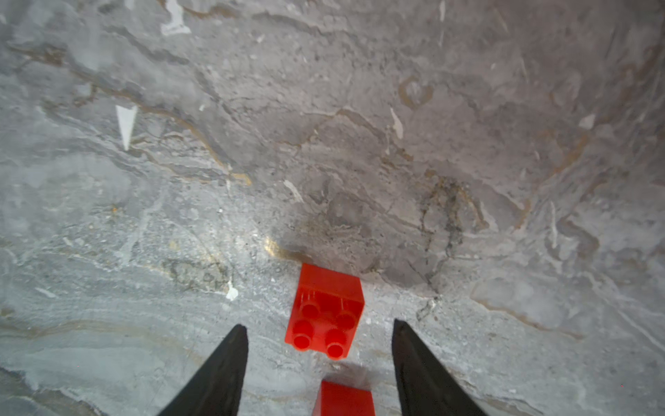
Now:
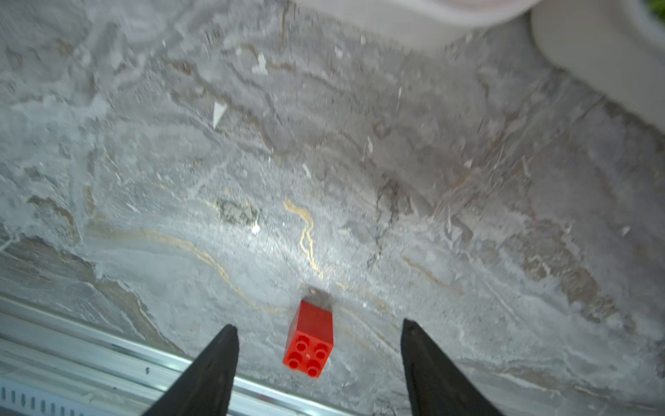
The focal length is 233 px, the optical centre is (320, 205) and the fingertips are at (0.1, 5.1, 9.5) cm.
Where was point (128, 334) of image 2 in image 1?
out of view
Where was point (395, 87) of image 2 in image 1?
[431, 2]
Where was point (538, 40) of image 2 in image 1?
out of view
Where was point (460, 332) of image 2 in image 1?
[580, 392]
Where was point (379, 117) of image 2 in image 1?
[408, 68]
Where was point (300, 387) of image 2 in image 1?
out of view
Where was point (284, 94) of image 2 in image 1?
[228, 64]
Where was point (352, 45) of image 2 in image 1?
out of view
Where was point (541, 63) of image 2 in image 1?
out of view
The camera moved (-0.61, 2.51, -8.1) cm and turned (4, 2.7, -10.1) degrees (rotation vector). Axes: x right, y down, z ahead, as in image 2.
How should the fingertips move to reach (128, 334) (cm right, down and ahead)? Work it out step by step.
In image 1: out of view, so can't triangulate
Depth by eye ≈ 22.9 cm
Right of the camera ≈ -18.9 cm
Down from the camera ≈ 11.9 cm
Offset = (right, down, depth) - fingertips = (-18.9, 11.9, 22.9) - (0.1, 5.1, 9.5) = (-19.0, 6.8, 13.4) cm
Is that point where the fingertips would close? no
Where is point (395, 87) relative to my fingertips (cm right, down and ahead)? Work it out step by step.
In image 1: (431, 2)
Lens distortion: small
Without the rotation = (431, 2) rotated by (-4, -2.7, 10.1) degrees = (442, 53)
Parallax in x = 442 - 395 = 47 px
Pixels from centre = 442 - 320 = 122 px
Depth = (focal length * move right - pixels from centre * move ahead) / parallax = (233 * (-0.61) - 122 * (-8.1)) / 47 = (-142.13 - (-988.2)) / 47 = 846.07 / 47 = 18.0 cm
Right of the camera ≈ 5.8 cm
Down from the camera ≈ -8.5 cm
Offset = (right, down, depth) - fingertips = (5.8, -8.5, 18.0) - (0.1, 5.1, 9.5) = (5.7, -13.6, 8.5) cm
Is that point where the fingertips would close? no
